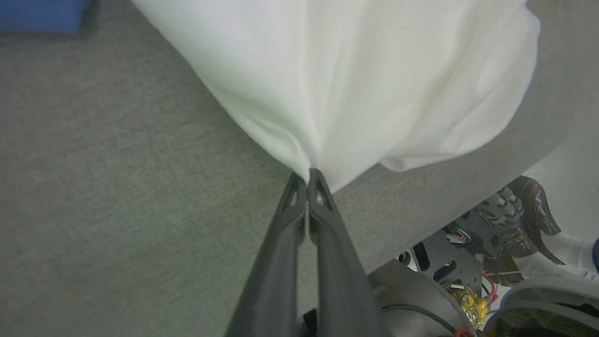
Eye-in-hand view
How far into the scene is the garment at 355,84, counting from the camera? Use a full sentence. The distance between the lens and the garment at 355,84 is 10.8 centimeters.
From where this photo was taken, how far away is the surface at 354,157? Use a full sentence. The surface at 354,157 is at a depth of 10.7 centimeters.
Compared with the surface at 266,81, is the surface at 393,206 farther from the camera? (Y/N) Y
What's the range from the camera to the surface at 212,101? Use a full sentence. From the viewpoint of this photo, the surface at 212,101 is 10.5 centimeters away.
Depth to the surface at 222,313, please. Use a full sentence. Seen from the camera, the surface at 222,313 lies at a depth of 12.1 centimeters.
Guess how far the surface at 158,171 is from the lens. Use a full sentence. Looking through the camera, the surface at 158,171 is about 10.2 centimeters away.
